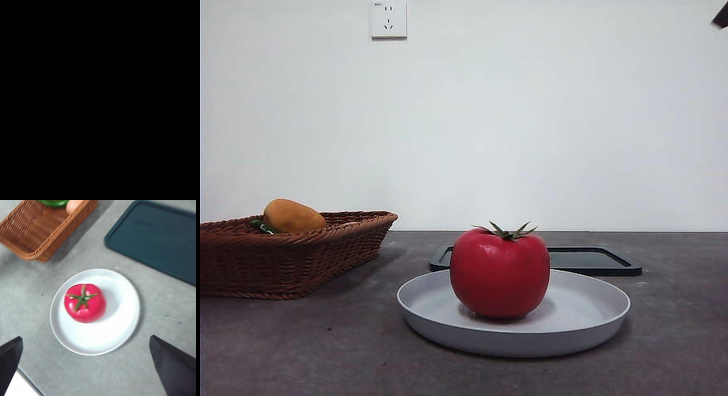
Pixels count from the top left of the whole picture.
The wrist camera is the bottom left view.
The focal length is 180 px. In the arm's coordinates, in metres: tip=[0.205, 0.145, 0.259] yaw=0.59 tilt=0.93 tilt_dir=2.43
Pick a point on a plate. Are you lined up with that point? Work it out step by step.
Plate: pixel (115, 330)
Spot straight below the gripper: (130, 378)
Offset right in the picture ≈ -0.017 m
Offset up in the picture ≈ 0.084 m
Picture right, in the arm's axes = (cos(yaw), sin(yaw)) = (cos(0.59), sin(0.59)) = (0.831, 0.556)
Picture up, in the arm's axes = (-sin(yaw), cos(yaw)) = (-0.556, 0.831)
Move = offset right · picture right + offset up · picture up = -0.017 · (0.831, 0.556) + 0.084 · (-0.556, 0.831) = (-0.061, 0.060) m
New position = tip + move = (0.205, 0.145) + (-0.061, 0.060) = (0.144, 0.205) m
Distance to move = √((-0.061)² + 0.060²) = 0.086 m
Lined up (within 0.02 m)? 0.086 ≥ 0.02, so no
